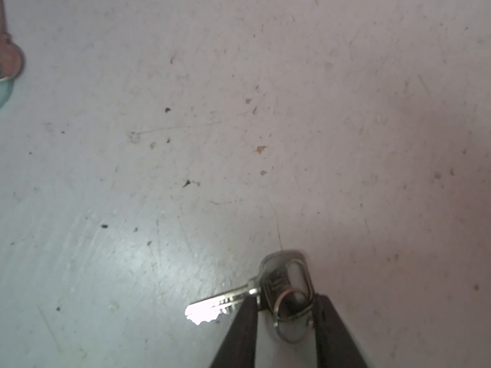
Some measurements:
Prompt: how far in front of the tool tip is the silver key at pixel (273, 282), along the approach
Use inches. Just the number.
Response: 0.4

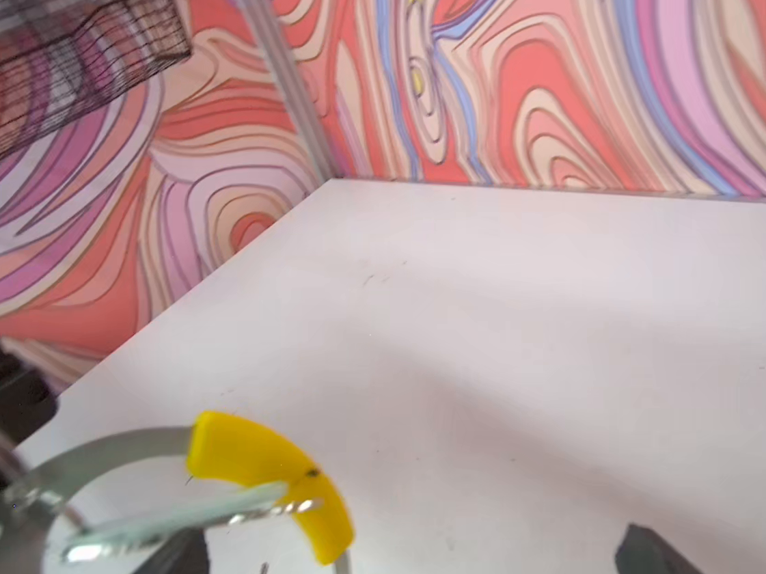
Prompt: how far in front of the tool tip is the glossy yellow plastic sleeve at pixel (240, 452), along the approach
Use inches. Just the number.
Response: 1.4

